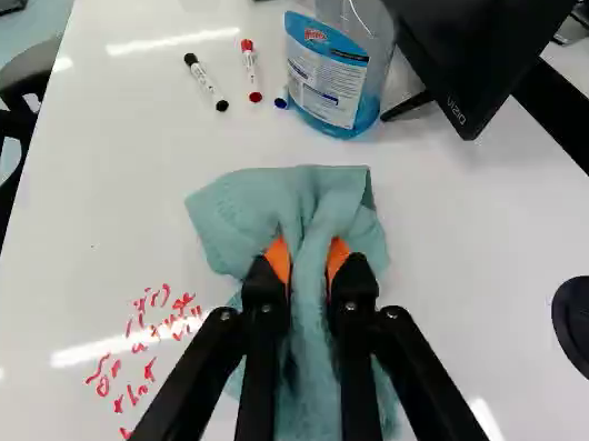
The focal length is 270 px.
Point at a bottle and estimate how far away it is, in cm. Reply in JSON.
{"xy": [338, 23], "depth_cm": 21.0}
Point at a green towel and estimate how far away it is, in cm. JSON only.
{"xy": [311, 203], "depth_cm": 16.3}
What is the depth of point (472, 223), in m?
0.26
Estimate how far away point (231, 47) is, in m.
0.40
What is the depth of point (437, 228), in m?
0.25
